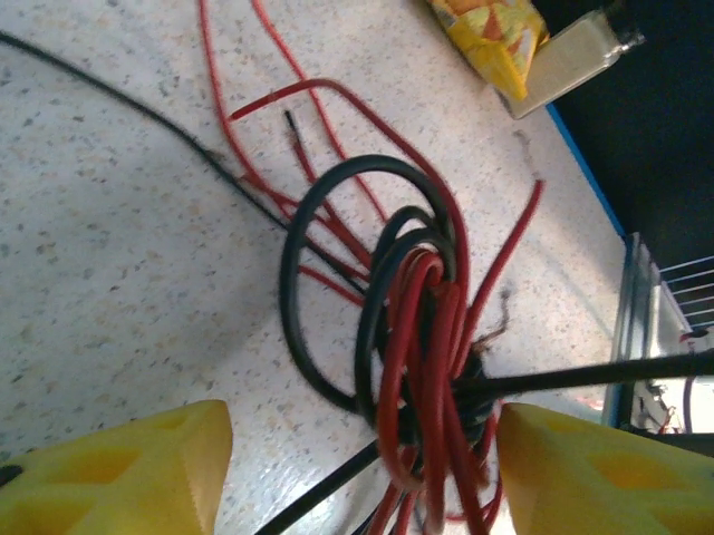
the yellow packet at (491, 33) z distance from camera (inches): 12.6
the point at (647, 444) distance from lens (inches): 2.8
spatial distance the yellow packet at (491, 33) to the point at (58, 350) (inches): 13.2
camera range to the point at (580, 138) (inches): 20.1
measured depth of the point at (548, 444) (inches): 2.8
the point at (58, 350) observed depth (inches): 4.6
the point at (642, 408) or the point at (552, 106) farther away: point at (552, 106)
